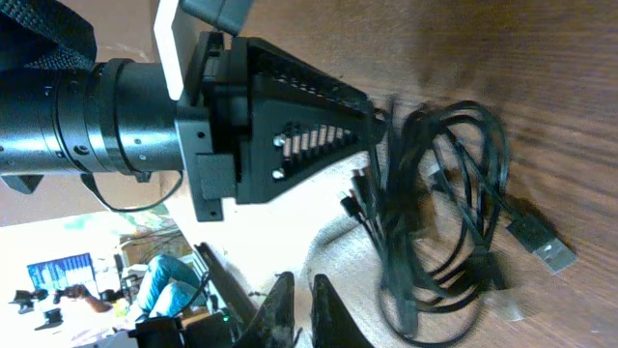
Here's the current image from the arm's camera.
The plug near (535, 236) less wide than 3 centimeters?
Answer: Yes
